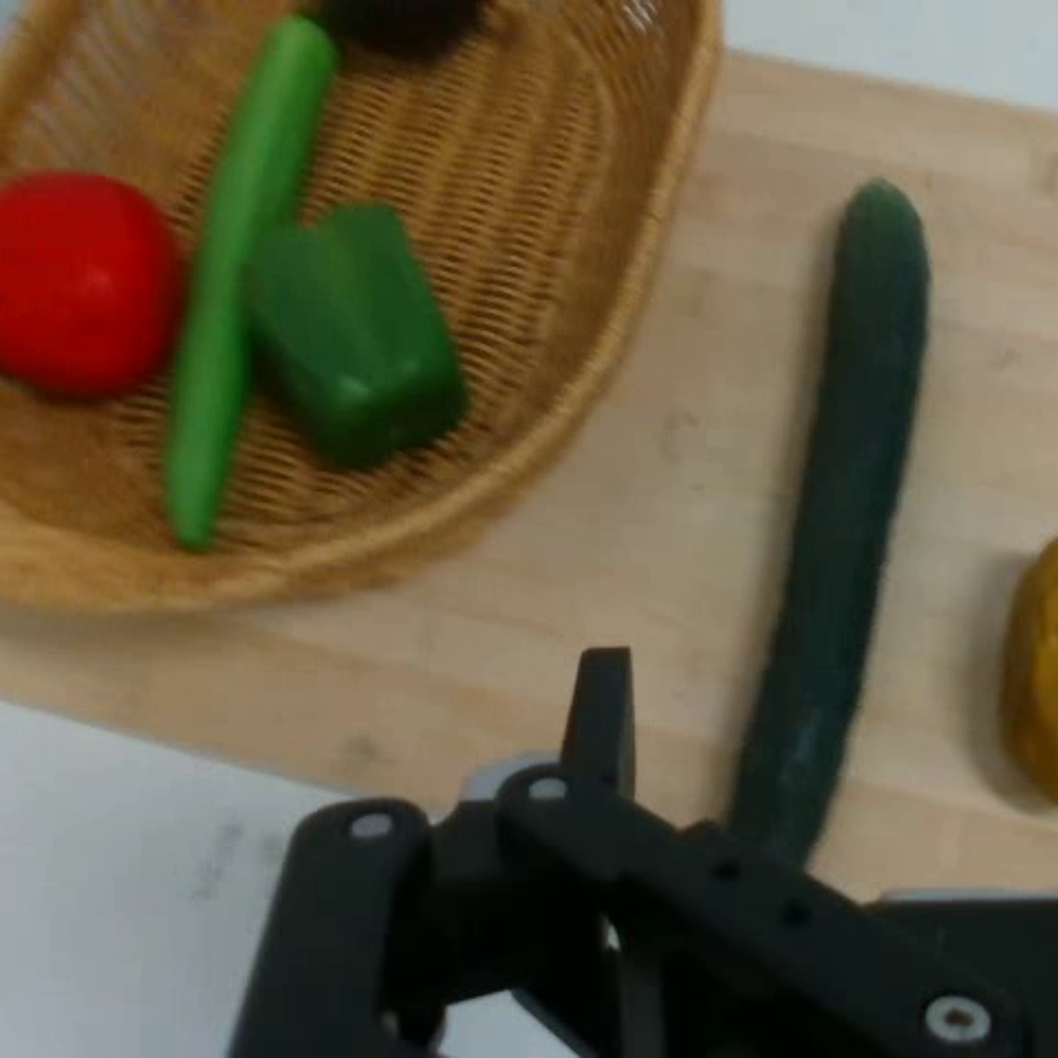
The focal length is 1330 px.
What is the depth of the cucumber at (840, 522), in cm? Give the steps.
True size: about 3.3 cm
Opposite edges: (796, 514), (889, 532)
Size in the image = sqrt((889 - 796)^2 + (532 - 514)^2) = 95 px
Depth = focal length * true size / size in the image = 1330 * 3.3 / 95 = 46.2 cm
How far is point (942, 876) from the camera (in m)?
0.438
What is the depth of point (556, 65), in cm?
58.5
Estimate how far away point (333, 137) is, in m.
0.567
